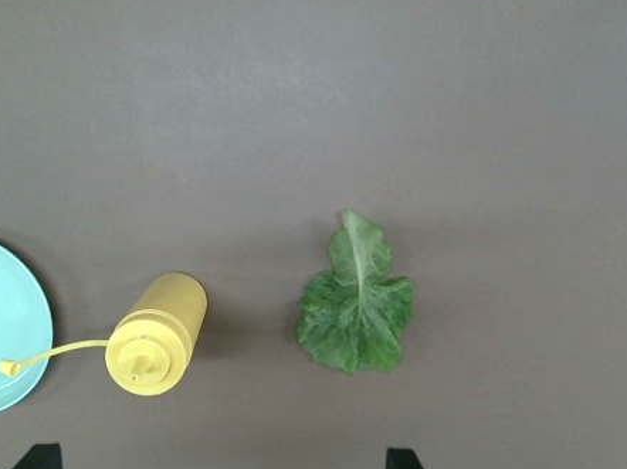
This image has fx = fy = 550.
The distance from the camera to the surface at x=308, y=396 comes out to fifty-nine centimetres.
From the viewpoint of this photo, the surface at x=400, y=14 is fifty-four centimetres away.
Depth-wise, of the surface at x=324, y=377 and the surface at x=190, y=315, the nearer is the surface at x=190, y=315.
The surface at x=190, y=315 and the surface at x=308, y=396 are nineteen centimetres apart.
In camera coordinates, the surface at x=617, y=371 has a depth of sixty-one centimetres.
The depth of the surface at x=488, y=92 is fifty-five centimetres.
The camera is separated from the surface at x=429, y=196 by fifty-six centimetres.
